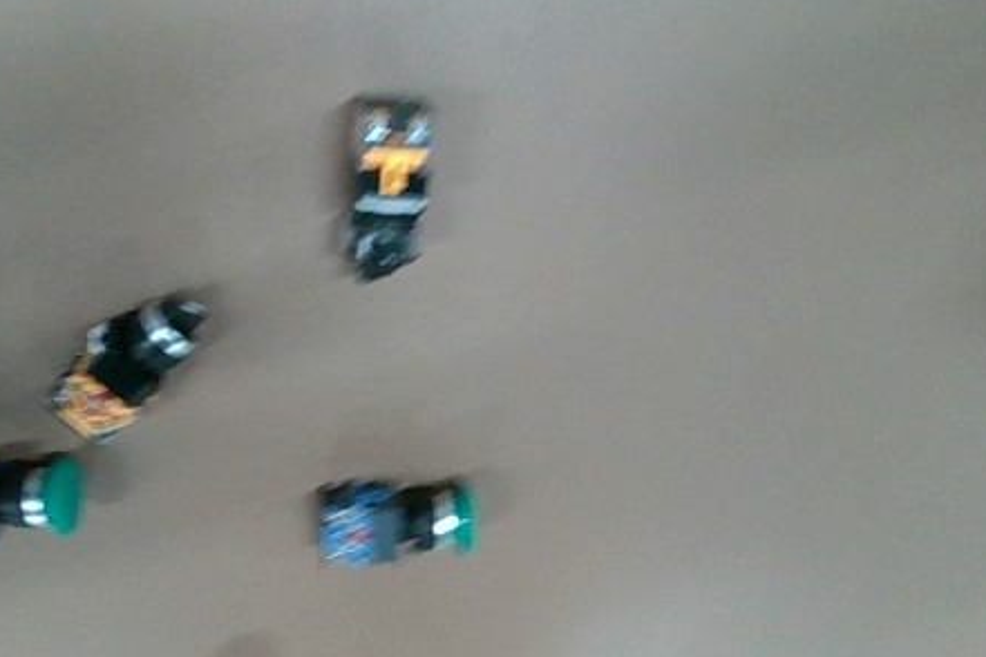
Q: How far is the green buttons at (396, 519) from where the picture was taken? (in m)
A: 0.434m
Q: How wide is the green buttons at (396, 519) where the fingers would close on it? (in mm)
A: 39mm
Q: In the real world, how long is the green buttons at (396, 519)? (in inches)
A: 3.2in
